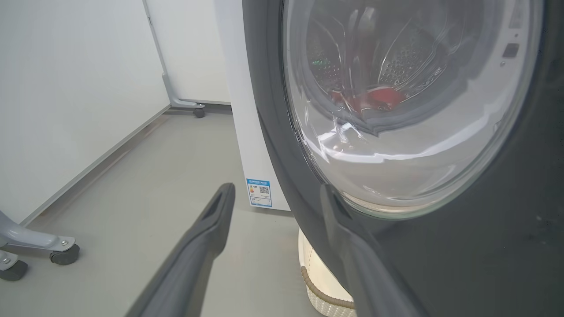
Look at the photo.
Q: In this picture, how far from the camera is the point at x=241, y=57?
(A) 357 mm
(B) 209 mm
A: (A) 357 mm
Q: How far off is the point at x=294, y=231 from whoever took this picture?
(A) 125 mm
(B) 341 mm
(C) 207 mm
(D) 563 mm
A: (D) 563 mm
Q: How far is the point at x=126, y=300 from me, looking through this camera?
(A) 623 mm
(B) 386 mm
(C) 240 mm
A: (B) 386 mm
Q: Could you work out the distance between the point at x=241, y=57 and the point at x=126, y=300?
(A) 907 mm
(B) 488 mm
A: (B) 488 mm
